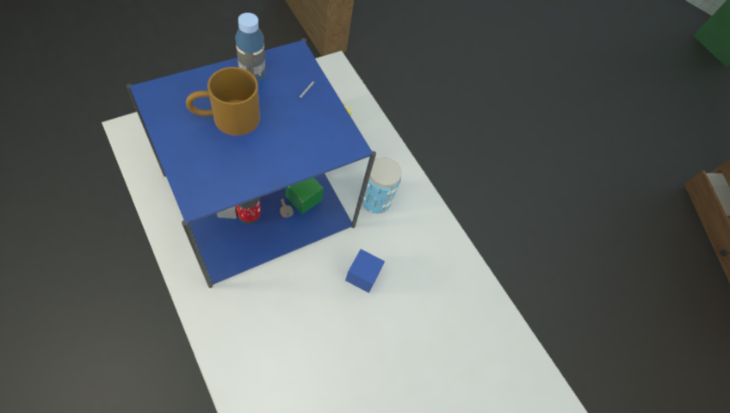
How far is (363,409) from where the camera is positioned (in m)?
0.891

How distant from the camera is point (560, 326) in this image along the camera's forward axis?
5.978 feet

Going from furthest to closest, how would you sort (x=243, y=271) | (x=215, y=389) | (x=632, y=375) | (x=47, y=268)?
(x=632, y=375)
(x=47, y=268)
(x=243, y=271)
(x=215, y=389)

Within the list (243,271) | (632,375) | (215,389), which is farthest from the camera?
(632,375)

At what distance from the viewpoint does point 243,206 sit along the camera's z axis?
3.141ft

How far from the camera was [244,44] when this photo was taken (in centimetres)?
77.8

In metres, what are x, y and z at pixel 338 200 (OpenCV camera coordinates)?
(-0.058, -0.012, 1.081)

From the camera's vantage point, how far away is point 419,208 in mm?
1108

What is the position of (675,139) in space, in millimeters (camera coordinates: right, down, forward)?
(1496, -322, 2362)

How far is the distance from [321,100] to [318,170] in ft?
0.479

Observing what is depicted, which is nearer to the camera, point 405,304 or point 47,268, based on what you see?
point 405,304

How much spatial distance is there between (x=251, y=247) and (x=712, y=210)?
2016 mm

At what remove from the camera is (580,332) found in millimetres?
1822

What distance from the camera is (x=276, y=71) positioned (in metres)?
0.873

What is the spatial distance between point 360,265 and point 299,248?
0.465 ft

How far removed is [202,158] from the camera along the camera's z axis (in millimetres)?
768

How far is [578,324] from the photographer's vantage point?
1836 millimetres

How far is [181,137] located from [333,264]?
40.0 cm

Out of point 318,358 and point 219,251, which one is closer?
point 318,358

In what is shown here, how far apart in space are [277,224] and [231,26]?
1607 millimetres

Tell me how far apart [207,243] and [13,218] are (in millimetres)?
1174

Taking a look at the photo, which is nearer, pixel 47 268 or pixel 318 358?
pixel 318 358

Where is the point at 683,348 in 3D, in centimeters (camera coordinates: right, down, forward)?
(120.5, 53.5, 185.2)
